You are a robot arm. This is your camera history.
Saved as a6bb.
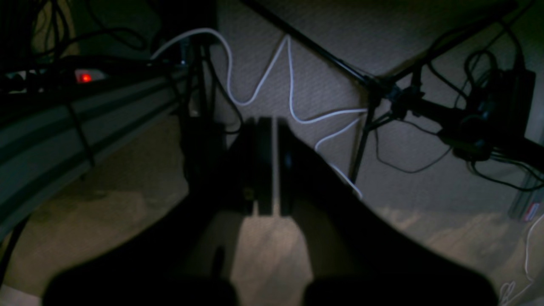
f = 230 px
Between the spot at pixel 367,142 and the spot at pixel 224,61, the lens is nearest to the spot at pixel 224,61.
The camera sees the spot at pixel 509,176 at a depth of 0.672m.
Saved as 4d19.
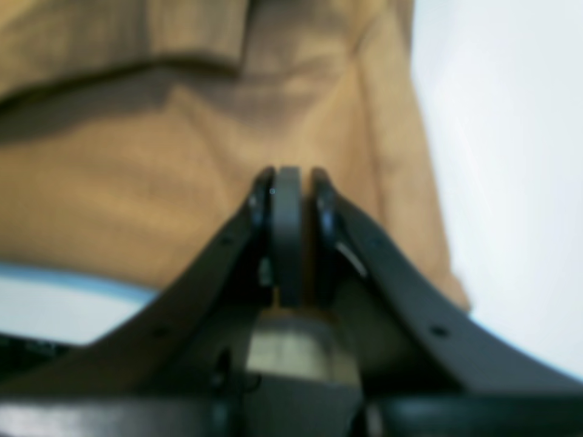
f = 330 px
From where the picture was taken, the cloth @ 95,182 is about 0.135m away.
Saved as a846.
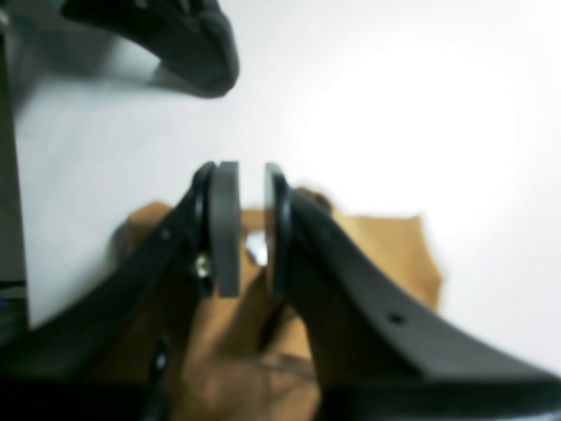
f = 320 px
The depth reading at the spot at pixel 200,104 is 0.203m.
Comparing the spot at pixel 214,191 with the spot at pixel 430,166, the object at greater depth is the spot at pixel 430,166.
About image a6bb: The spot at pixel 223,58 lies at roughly 0.521m from the camera.
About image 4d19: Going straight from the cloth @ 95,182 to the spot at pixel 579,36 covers 0.204m.
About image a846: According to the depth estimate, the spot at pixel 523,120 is 0.212m from the camera.
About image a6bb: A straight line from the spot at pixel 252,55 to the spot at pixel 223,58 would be 0.065m long.
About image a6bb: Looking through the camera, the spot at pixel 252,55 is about 0.524m away.
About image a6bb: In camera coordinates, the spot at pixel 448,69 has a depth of 0.564m.
